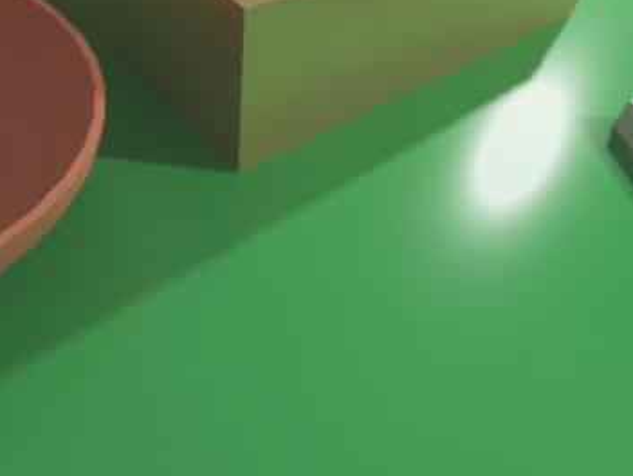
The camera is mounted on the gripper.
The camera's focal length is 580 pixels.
(1) Range to the bin @ column 309, row 29? (Unit: mm) Leave out the unit.
Solution: 239
(2) Which one is closer up, the point at column 347, row 184 or the point at column 82, row 172?
Solution: point at column 82, row 172
(3) What's the range from the camera to the point at column 385, row 161? (Unit: mm) Leave out the unit.
Solution: 285
(4) Which of the point at column 9, row 251 and the point at column 361, row 154 is the camera farther from?
Solution: point at column 361, row 154
